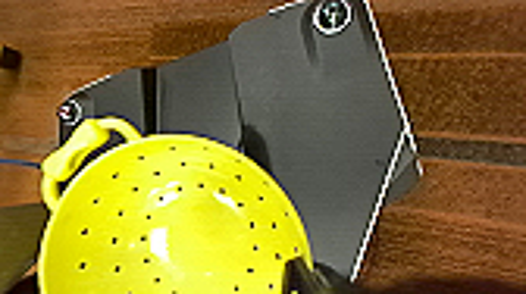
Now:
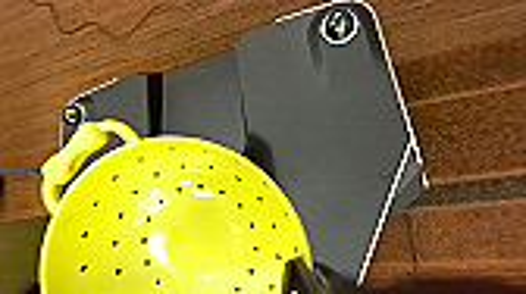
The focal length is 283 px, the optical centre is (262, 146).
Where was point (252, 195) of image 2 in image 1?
moved
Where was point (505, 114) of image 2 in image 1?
out of view
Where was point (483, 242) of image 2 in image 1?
[475, 200]
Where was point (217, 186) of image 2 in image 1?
moved
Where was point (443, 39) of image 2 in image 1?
out of view
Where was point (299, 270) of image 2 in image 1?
on the gripper
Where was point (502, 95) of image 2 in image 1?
out of view
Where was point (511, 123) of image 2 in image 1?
out of view
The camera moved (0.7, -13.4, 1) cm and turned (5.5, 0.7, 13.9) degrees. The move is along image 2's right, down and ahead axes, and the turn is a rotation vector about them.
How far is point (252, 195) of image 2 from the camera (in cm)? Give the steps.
In image 1: it moved, so can't triangulate
Depth: about 14.2 cm
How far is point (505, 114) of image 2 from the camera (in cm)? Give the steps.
In image 1: out of view, so can't triangulate
Depth: about 57.0 cm
